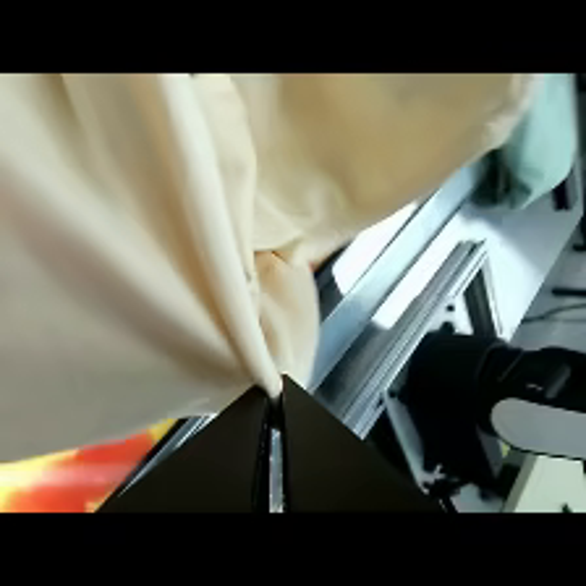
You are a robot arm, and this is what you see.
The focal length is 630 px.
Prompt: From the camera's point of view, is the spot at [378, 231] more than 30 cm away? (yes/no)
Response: Yes.

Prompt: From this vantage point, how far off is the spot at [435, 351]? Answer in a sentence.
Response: In this image, the depth of the spot at [435, 351] is roughly 58.9 cm.

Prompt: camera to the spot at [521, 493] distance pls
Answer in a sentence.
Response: The range from the camera to the spot at [521, 493] is 85.1 cm.

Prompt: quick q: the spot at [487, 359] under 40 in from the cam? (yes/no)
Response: Yes.

